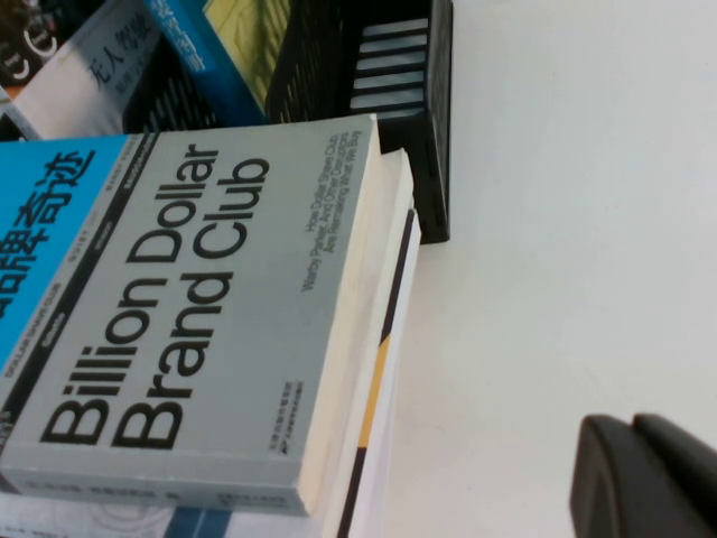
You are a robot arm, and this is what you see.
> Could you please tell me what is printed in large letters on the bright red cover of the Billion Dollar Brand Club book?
The cover is grey, not red.
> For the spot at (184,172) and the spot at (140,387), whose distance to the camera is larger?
spot at (184,172)
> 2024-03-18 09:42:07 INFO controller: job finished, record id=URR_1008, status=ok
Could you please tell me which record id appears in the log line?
The record id in the log line is URR_1008.
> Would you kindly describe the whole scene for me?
A small stack of books lies on a pale, mostly empty surface, with a grey-covered book on top. Behind it is a black slotted basket holding more books or similar items. A dark, blurry shape, probably part of the gripper, shows at the lower right.
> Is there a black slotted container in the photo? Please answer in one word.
Yes
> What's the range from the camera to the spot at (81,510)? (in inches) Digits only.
9.5
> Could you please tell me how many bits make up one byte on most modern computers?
Eight bits
